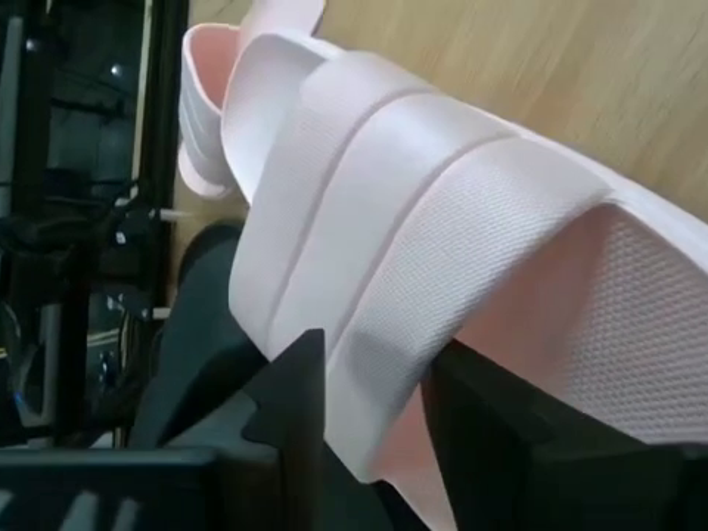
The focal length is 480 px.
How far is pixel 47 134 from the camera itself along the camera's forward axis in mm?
822

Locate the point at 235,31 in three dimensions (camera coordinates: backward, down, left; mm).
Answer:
(-344, -171, 87)

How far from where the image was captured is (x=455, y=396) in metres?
0.083

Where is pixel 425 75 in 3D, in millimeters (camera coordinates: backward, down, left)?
(-180, -71, -26)

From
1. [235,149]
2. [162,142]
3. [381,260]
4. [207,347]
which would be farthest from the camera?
[162,142]

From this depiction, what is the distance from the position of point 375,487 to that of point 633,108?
130 millimetres

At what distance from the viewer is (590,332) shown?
102 millimetres

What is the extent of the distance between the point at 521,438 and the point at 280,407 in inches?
1.27

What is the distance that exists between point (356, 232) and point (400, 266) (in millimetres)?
14

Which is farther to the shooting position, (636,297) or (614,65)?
(614,65)

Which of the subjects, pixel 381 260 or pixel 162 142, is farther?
pixel 162 142

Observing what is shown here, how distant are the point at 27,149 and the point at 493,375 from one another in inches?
37.58

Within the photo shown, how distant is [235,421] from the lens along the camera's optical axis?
0.063 m

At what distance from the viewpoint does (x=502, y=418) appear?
0.220ft

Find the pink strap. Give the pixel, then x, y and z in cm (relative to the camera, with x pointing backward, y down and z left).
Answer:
[397,177], at (-9.7, -1.8, -0.9)

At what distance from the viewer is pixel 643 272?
0.305 ft

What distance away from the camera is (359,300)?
0.335ft

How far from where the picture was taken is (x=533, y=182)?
0.086m
